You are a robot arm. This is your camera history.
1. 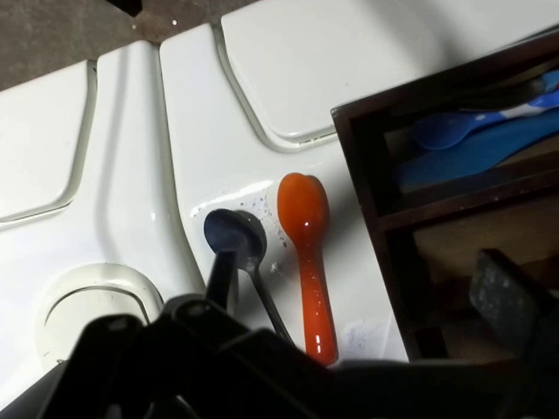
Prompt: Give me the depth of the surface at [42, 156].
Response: 38.1 centimetres from the camera.

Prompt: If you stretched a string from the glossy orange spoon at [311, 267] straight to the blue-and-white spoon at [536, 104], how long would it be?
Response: The distance is about 17.4 centimetres.

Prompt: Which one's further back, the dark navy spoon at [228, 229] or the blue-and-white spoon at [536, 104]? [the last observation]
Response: Farther: the dark navy spoon

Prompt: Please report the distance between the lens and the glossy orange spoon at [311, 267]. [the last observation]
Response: Its depth is about 31.9 centimetres.

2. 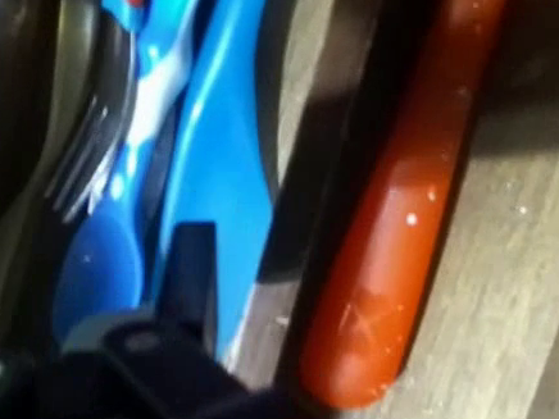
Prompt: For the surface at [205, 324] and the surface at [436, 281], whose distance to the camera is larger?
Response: Farther: the surface at [436, 281]

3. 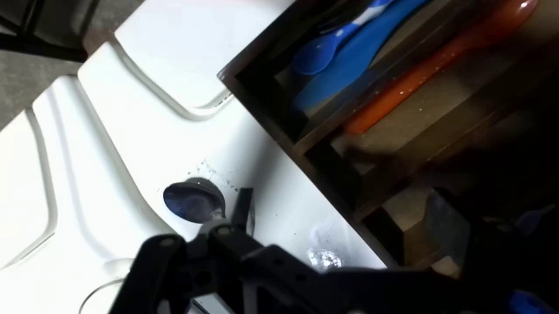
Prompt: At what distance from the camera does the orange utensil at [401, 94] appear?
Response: 24.7 centimetres, roughly.

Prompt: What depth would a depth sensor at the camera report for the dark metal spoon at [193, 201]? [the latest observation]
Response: The camera is 27.2 centimetres from the dark metal spoon at [193, 201].

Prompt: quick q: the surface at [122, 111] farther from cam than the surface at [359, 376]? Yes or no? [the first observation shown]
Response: yes

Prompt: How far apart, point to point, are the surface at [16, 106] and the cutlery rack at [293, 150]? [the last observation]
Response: Roughly 137.9 centimetres.

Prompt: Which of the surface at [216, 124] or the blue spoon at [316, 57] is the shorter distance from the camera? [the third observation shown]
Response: The blue spoon at [316, 57] sits closer.

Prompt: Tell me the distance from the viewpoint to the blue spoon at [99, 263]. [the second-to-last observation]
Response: Approximately 21.3 centimetres.

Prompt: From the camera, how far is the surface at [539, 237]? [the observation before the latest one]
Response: It's roughly 21.6 centimetres from the lens.

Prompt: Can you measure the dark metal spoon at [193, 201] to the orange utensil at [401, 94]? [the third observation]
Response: roughly 18.9 centimetres

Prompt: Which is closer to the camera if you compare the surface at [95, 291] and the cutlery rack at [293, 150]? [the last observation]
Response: That would be the cutlery rack at [293, 150].

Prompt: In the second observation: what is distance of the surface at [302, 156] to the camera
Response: Somewhere near 18.0 centimetres.

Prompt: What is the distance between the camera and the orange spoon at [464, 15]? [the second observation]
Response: The depth is 19.6 centimetres.

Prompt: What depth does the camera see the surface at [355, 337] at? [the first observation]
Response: The depth is 33.6 centimetres.

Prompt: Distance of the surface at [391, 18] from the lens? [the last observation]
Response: It's about 22.5 centimetres away.

